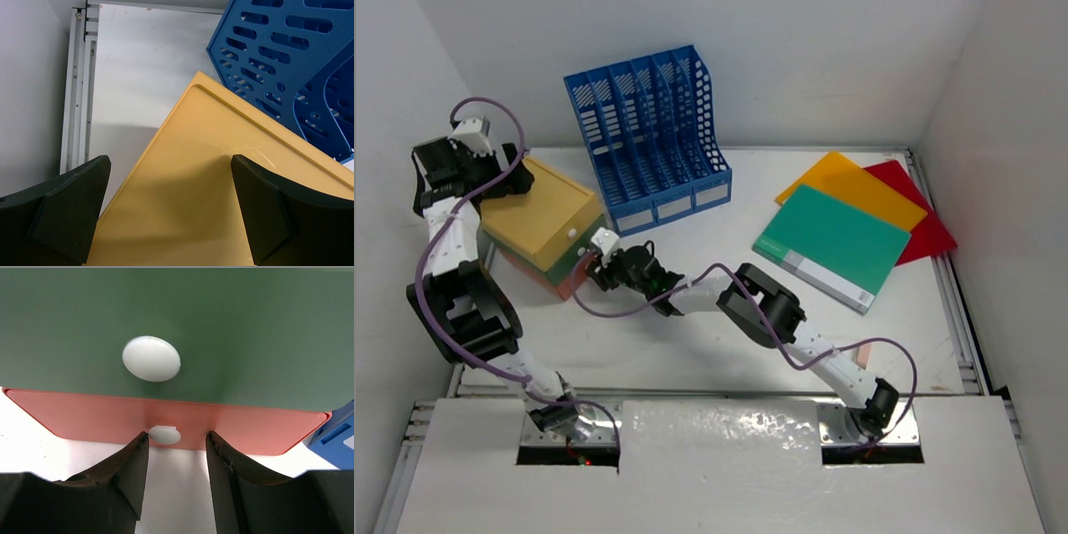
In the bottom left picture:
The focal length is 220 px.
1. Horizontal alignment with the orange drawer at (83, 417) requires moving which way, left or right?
That's left.
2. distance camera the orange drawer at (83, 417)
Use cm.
The depth is 13.9 centimeters.
